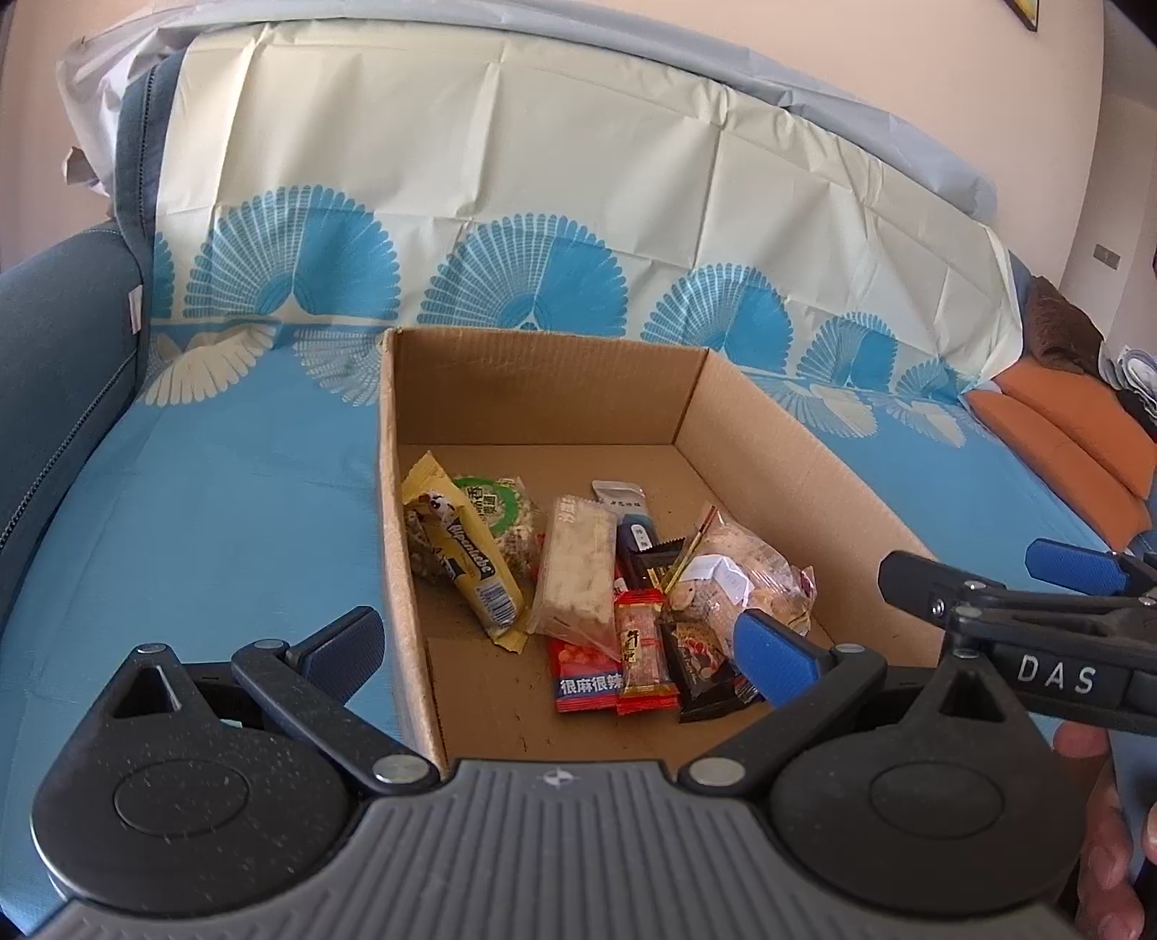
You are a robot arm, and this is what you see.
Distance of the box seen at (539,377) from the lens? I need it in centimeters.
about 43 cm
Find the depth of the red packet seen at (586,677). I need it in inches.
about 11 in
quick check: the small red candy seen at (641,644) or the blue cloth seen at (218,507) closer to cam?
the small red candy
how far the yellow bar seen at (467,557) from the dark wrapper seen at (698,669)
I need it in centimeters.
about 14 cm
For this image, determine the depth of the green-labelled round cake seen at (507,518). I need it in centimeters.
about 34 cm
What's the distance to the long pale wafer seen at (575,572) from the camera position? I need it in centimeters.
about 30 cm
